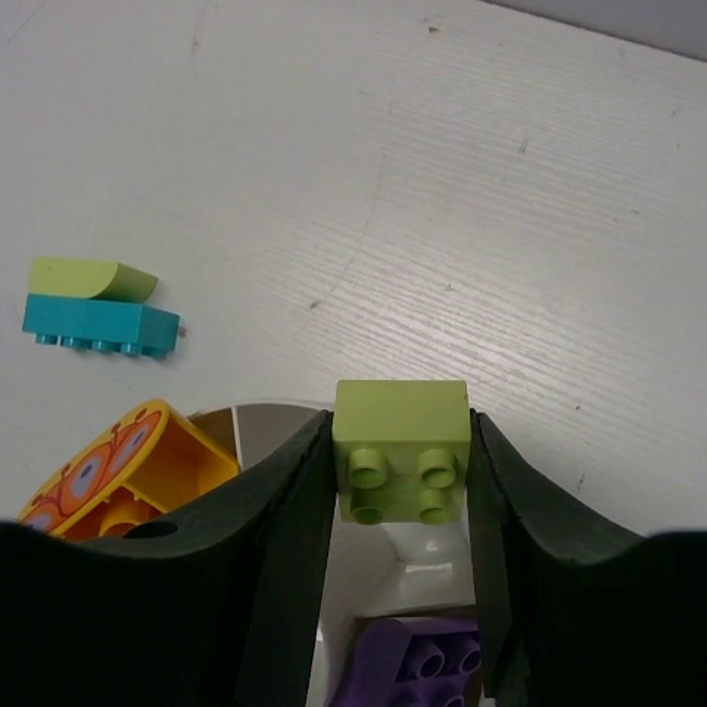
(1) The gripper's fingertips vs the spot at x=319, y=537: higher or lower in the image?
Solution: Higher
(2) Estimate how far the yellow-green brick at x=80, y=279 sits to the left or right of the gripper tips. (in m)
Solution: Left by 0.165 m
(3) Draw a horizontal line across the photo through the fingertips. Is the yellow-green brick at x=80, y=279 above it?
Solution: Yes
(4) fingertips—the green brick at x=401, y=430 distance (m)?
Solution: 0.017 m
